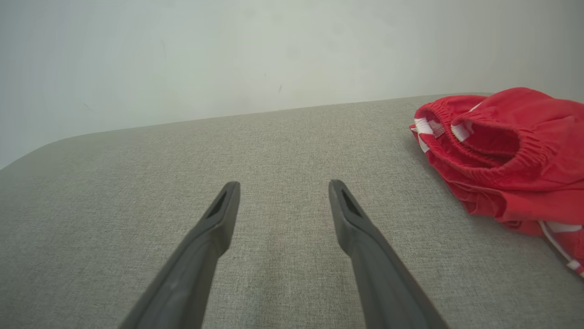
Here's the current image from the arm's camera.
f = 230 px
Of pixel (x=66, y=71) and pixel (x=242, y=165), which sits deeper in the scene?
I think pixel (x=66, y=71).
Does pixel (x=438, y=119) appear closer to the camera than pixel (x=73, y=129) in this picture?
Yes.
distance camera pixel (x=341, y=50)
Give it in centimetres.
Roughly 46.0 centimeters.
How far back from the lens is pixel (x=488, y=191) (centimetres)?
Roughly 14.0 centimeters.
what depth is pixel (x=45, y=37) at
Give it in centimetres.
It's 51.1 centimeters away.
dist pixel (x=438, y=119) to pixel (x=242, y=165) (centimetres)?
Somewhere around 18.9 centimeters.
